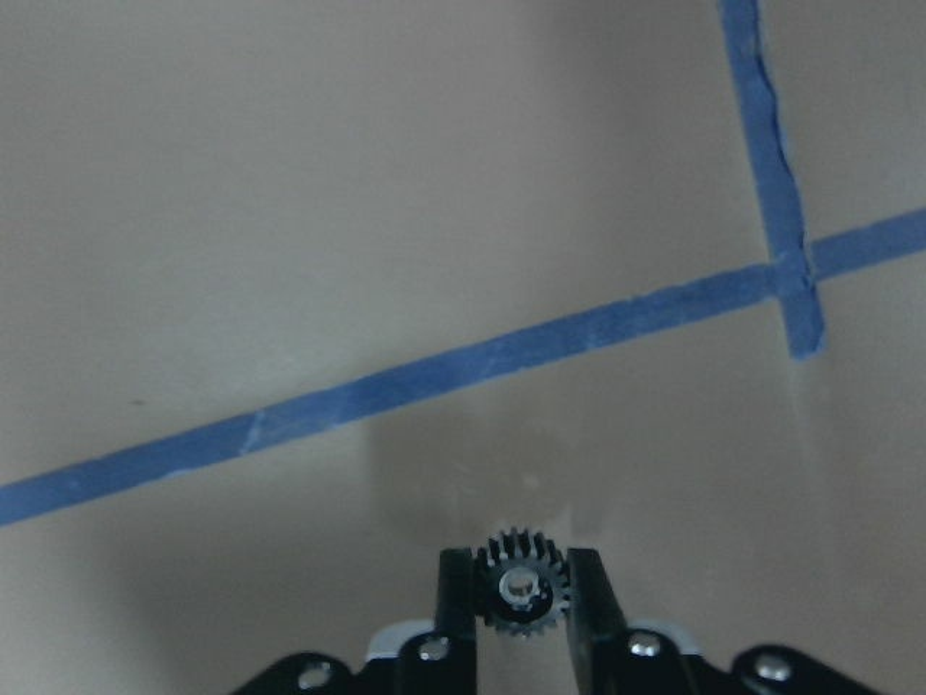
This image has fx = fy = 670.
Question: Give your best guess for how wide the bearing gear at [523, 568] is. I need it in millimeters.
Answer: 18 millimeters

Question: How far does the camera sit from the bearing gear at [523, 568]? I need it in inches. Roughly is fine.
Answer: 6 inches

